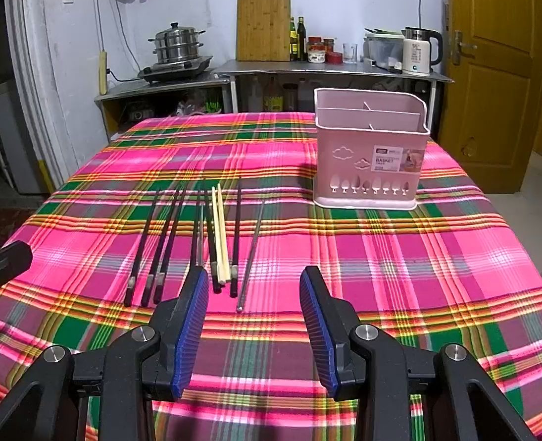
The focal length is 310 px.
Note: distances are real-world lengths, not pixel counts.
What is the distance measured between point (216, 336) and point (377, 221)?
0.799ft

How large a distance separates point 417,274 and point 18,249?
0.352m

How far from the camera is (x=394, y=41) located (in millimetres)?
1328

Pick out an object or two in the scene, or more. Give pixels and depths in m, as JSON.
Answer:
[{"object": "table", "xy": [426, 273], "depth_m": 0.301}, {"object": "pink divided utensil basket", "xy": [370, 149], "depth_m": 0.356}, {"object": "wooden door", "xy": [486, 29], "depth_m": 1.094}, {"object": "counter", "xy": [333, 68], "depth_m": 1.360}]

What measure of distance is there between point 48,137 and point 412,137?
150.9cm

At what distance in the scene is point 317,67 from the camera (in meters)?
1.360

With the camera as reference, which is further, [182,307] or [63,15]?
[63,15]

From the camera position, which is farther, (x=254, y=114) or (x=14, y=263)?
(x=254, y=114)

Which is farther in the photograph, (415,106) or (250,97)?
(250,97)

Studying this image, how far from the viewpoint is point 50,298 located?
0.277m

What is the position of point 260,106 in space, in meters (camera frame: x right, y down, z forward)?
(-0.059, -0.664, 1.702)

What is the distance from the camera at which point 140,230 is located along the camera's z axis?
38.1 centimetres

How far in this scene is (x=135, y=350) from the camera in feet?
0.230

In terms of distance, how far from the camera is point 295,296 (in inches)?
11.34

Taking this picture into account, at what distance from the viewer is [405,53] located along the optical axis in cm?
123.6

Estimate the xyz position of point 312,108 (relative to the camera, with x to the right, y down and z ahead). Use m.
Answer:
(0.251, -0.652, 1.700)

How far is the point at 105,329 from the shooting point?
0.828ft

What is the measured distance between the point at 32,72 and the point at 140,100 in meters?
0.683
